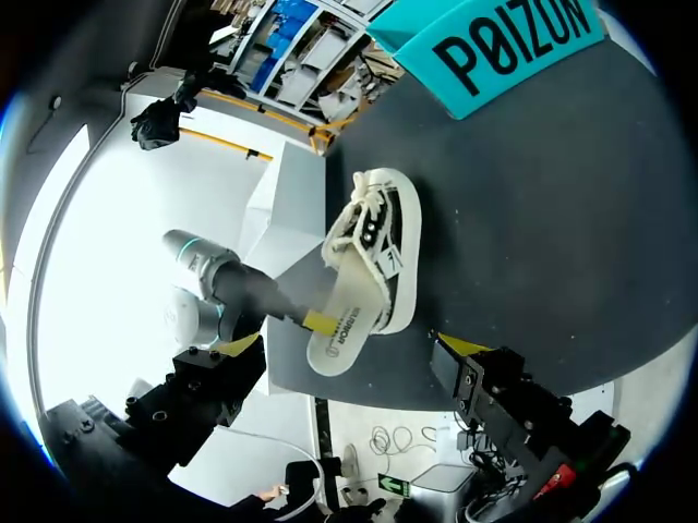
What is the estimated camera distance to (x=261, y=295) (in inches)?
10.98

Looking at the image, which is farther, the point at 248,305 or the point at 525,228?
the point at 248,305

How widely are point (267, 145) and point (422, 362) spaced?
2.265 m

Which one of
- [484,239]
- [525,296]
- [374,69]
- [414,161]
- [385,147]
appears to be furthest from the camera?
[374,69]

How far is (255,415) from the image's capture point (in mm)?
1244

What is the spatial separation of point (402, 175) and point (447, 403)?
321 millimetres

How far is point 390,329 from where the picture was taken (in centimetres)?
28.4

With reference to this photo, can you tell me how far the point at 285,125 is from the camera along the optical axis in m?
2.056

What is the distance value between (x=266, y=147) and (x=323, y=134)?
1.866 feet

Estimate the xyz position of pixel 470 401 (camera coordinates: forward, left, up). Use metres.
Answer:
(0.057, -0.039, -0.046)

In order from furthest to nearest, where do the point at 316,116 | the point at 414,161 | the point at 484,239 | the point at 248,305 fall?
the point at 316,116 > the point at 414,161 > the point at 248,305 > the point at 484,239

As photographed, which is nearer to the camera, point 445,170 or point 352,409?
point 445,170

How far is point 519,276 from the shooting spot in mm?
197

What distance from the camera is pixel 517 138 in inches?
8.27

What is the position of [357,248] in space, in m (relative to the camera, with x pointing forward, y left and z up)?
(0.279, -0.008, 0.012)

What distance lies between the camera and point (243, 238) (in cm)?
78.6

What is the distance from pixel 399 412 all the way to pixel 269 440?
97.8 cm

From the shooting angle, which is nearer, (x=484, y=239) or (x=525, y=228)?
(x=525, y=228)

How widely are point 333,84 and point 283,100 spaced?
55.4cm

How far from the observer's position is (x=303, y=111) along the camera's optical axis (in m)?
2.191

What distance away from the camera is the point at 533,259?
0.612 ft

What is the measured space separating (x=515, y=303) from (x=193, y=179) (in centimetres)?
202.8

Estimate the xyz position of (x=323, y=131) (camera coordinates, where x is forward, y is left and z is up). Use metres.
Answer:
(2.047, 0.274, 1.277)
